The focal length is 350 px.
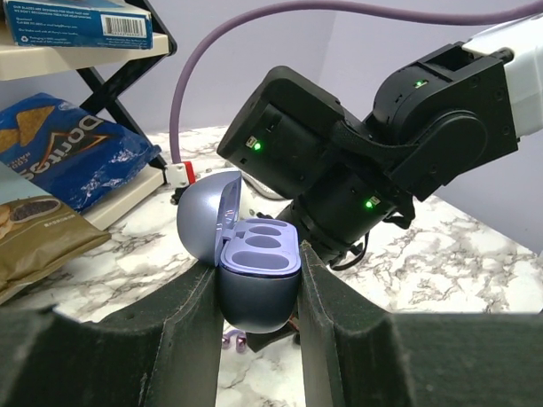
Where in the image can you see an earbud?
[240, 341]

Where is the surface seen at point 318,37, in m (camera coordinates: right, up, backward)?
(0.123, 0.430, -0.902)

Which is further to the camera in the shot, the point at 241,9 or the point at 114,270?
the point at 241,9

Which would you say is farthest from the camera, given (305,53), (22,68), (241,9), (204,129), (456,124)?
(305,53)

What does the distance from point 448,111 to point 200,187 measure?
0.151 meters

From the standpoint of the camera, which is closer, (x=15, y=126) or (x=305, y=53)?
(x=15, y=126)

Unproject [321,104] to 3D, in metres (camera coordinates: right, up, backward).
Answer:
(0.030, 0.059, -0.206)

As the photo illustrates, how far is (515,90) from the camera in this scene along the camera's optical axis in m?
0.189

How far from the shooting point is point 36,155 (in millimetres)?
484

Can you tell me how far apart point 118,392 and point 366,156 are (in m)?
0.216

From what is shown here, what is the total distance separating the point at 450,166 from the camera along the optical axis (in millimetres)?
198

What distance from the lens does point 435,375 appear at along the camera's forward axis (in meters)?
0.030

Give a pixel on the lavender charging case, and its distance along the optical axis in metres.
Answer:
(257, 280), 0.104 metres

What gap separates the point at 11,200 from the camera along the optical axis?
0.378 m

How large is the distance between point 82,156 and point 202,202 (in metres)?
0.428

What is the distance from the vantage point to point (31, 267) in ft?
1.076

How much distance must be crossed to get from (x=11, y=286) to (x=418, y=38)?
2.692ft

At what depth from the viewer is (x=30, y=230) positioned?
353 millimetres

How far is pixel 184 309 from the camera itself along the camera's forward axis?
2.97 inches
